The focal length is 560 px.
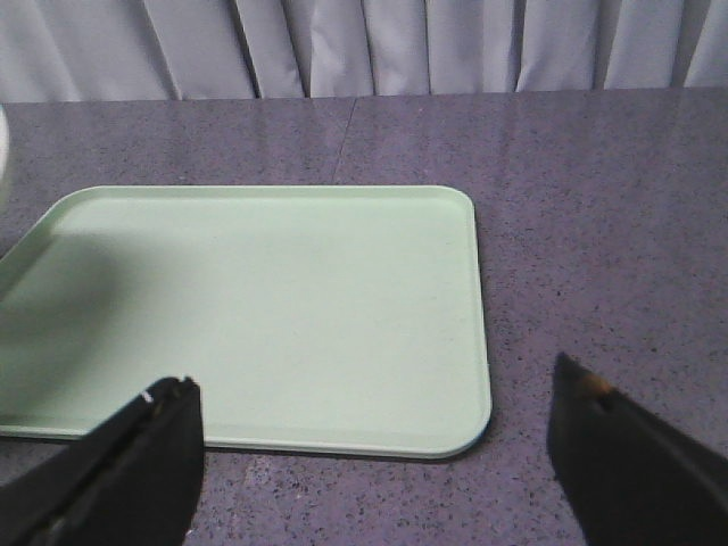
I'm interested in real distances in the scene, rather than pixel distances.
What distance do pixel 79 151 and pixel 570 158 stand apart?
51.8cm

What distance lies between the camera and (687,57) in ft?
2.094

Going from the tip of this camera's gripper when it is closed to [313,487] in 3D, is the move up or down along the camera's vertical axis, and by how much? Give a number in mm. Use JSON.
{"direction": "down", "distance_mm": 87}

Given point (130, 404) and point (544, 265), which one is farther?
point (544, 265)

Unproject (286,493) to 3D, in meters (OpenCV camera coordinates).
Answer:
(-0.039, 0.121, 0.292)

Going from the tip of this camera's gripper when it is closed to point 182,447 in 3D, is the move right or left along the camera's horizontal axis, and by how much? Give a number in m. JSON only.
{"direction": "left", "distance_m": 0.036}

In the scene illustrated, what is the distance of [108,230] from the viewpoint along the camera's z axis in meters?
0.485

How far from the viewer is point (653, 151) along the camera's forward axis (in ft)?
1.777

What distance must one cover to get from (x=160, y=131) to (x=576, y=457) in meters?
0.638

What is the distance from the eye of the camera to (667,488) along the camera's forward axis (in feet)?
0.243

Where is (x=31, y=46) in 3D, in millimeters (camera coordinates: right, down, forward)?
(-417, -271, 716)

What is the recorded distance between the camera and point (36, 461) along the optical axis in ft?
1.048

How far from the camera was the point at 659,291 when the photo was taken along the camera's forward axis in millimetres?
390

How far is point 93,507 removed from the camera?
0.248 feet

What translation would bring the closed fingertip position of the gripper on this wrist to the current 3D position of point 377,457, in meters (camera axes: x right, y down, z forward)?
(0.006, 0.075, 0.188)

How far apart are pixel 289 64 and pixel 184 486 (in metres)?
0.655

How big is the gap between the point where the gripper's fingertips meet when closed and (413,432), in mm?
208

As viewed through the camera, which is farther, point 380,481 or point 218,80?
point 218,80

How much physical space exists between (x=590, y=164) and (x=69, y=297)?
1.520 feet

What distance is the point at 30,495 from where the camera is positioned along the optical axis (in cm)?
7.3

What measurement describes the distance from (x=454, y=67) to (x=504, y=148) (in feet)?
0.540

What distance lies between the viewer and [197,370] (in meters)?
0.358

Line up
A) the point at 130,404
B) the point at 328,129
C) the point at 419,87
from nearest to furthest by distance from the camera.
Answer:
1. the point at 130,404
2. the point at 328,129
3. the point at 419,87

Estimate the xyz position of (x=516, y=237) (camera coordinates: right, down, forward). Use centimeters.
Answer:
(12.6, -1.8, 45.0)

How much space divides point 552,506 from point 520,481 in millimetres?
18

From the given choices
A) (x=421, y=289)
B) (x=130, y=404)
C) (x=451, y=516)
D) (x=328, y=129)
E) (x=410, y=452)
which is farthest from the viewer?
(x=328, y=129)
